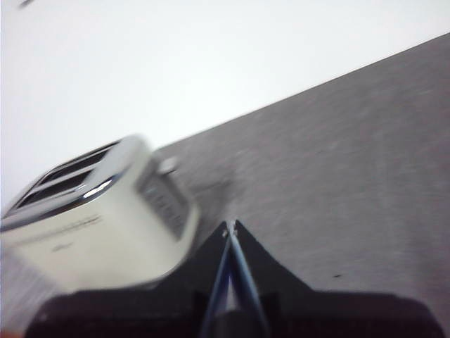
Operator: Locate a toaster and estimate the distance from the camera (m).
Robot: (92,225), 0.39 meters
